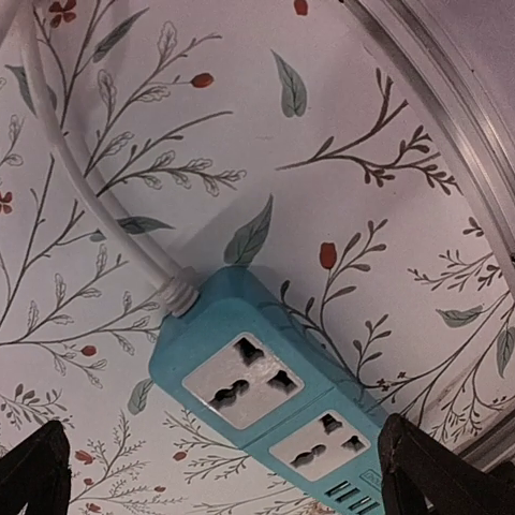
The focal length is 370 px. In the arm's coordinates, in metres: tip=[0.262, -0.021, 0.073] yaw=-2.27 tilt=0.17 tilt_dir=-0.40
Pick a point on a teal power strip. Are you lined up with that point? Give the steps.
Teal power strip: pixel (237, 362)
Going straight down, the gripper lands at: (228, 375)
Gap right in the picture ≈ 0.004 m
Gap up in the picture ≈ 0.006 m
Picture right, in the arm's axes = (cos(yaw), sin(yaw)) = (cos(-2.27), sin(-2.27)) = (-0.644, -0.765)
Picture up, in the arm's axes = (-sin(yaw), cos(yaw)) = (0.765, -0.644)
Move = gap right · picture right + gap up · picture up = 0.004 · (-0.644, -0.765) + 0.006 · (0.765, -0.644) = (0.002, -0.007) m
New position = tip + move = (0.262, -0.021) + (0.002, -0.007) = (0.264, -0.028) m
Distance to move = √(0.002² + (-0.007)²) = 0.007 m
Lined up (within 0.02 m)? 0.007 < 0.02, so yes
